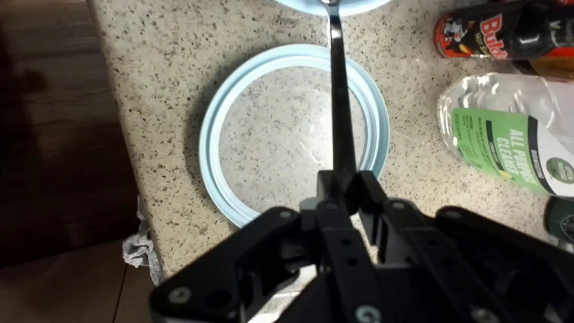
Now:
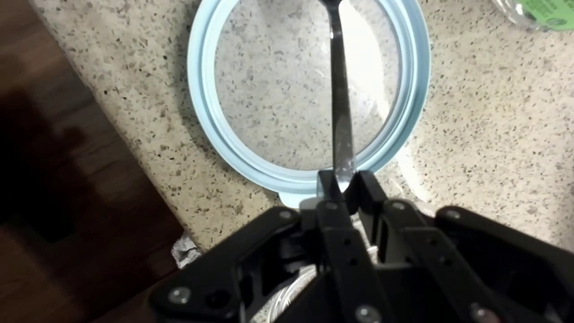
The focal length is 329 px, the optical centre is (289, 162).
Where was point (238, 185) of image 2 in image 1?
[209, 211]
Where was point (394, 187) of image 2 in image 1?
hidden
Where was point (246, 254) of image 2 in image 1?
on the gripper
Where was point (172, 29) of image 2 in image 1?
[202, 79]
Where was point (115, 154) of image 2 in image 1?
[71, 112]
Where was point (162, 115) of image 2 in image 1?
[169, 141]
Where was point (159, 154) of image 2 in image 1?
[155, 170]
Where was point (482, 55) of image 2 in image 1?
[422, 167]
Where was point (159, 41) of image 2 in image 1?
[188, 85]
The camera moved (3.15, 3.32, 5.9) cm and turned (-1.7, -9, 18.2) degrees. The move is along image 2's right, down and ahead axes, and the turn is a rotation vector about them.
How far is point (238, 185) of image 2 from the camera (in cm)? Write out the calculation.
In image 1: (209, 211)
Lens distortion: small
With the camera's turn undone = (209, 211) rotated by (1.7, 9, -18.2) degrees = (279, 214)
Disparity in x = 279 − 238 = 41 px
Pixels from centre = 279 − 289 = -10 px
Depth = (focal length × move right − pixels from centre × move ahead) / disparity = (329 × 3.15 − (-10) × 5.9) / 41 = (1036.35 − (-59)) / 41 = 1095.35 / 41 = 26.7 cm
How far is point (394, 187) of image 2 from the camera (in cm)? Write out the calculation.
In image 1: hidden, so can't triangulate
Depth by eye ≈ 29.7 cm
